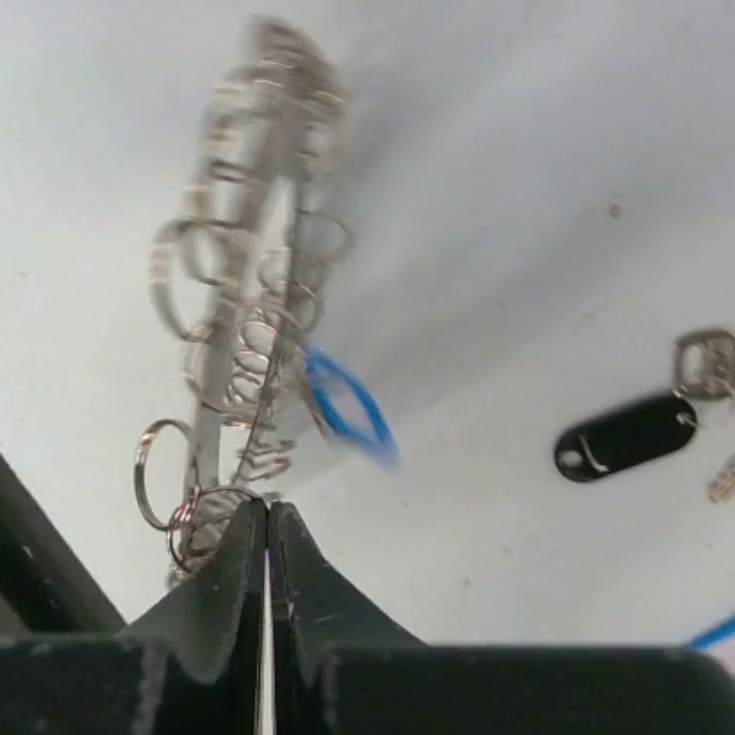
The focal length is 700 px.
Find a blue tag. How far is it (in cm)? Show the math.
Pixel: (346, 404)
Endpoints: (305, 365), (398, 458)
Apparent size = sqrt((398 - 305)^2 + (458 - 365)^2) = 132 px
Real size ≈ 5.0 cm
Distance = focal length * real size / apparent size = 700 * 5.0 / 132 = 26.5 cm
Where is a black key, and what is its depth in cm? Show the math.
Pixel: (623, 437)
Endpoints: (614, 409), (635, 466)
Apparent size = sqrt((635 - 614)^2 + (466 - 409)^2) = 61 px
Real size ≈ 2.2 cm
Distance = focal length * real size / apparent size = 700 * 2.2 / 61 = 25.2 cm
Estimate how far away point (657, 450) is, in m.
0.24
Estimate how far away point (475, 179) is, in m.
0.23
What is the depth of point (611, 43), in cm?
21.7
